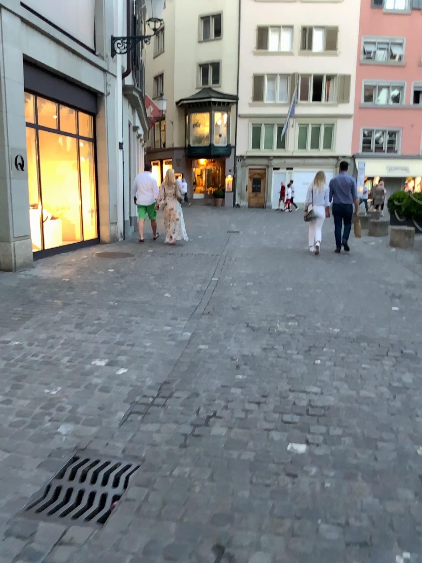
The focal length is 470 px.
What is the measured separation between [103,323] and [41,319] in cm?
60

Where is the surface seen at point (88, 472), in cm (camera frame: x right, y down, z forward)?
(-59, 95, 225)

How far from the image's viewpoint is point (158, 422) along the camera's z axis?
8.82 ft

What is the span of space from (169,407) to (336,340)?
1783mm

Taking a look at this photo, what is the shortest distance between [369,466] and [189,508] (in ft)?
2.91

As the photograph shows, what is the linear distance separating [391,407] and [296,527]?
4.13 ft

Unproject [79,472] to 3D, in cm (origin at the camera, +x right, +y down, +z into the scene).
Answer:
(-63, 95, 225)

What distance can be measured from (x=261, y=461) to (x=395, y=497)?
61 cm

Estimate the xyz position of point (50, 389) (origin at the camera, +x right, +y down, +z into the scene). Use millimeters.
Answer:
(-1046, 747, 3055)

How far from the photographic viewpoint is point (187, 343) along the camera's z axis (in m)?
4.01

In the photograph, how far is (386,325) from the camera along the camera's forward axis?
444 cm

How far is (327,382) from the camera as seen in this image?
3.17 m

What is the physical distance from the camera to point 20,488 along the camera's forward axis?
2.10m

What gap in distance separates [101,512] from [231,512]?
54 cm

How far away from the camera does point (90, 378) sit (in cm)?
325

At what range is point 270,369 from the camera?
11.2 feet

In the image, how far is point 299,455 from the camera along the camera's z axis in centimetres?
232

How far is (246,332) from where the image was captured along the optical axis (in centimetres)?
428
